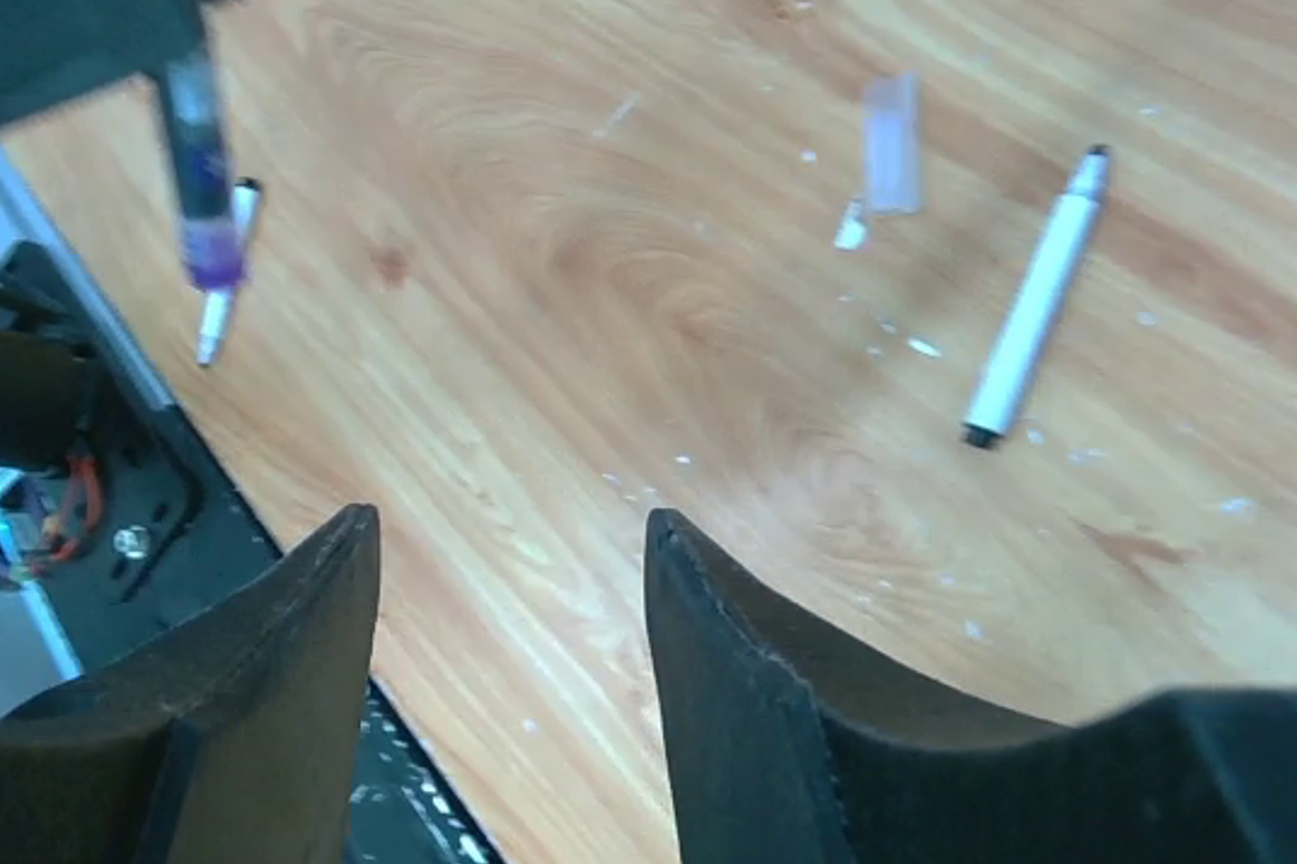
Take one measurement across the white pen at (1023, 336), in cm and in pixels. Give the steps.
Actual span ≈ 8.6 cm
Endpoints: (978, 447), (1101, 147)
Span in pixels = sqrt((1101 - 978)^2 + (447 - 147)^2) = 324 px
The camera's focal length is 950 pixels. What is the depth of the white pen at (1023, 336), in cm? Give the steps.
Depth = focal length * actual span / span in pixels = 950 * 8.6 / 324 = 25.2 cm
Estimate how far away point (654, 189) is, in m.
0.319
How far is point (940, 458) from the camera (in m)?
0.263
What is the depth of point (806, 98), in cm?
29.6
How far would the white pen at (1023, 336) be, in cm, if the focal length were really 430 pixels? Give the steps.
Depth = focal length * actual span / span in pixels = 430 * 8.6 / 324 = 11.4 cm
